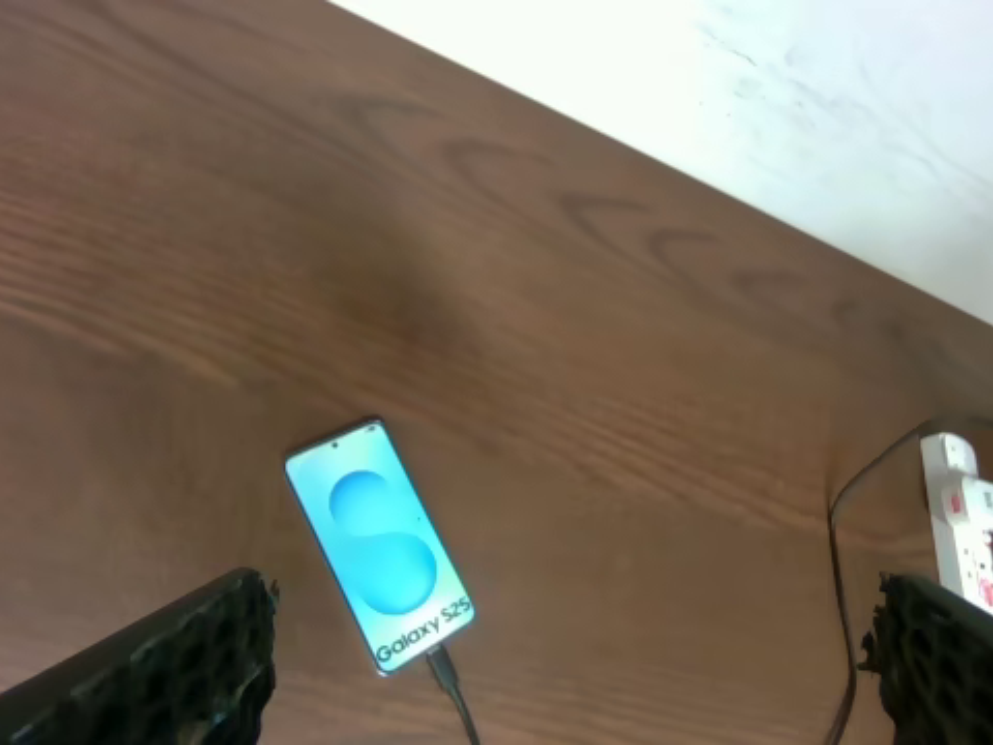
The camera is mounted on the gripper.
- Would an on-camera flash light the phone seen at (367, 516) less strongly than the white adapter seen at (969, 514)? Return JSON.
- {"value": "no"}
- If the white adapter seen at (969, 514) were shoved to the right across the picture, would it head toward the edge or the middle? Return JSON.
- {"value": "the edge"}
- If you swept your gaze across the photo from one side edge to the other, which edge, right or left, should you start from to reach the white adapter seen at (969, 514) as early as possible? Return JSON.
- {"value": "right"}
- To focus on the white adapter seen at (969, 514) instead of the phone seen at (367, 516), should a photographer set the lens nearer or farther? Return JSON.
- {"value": "farther"}
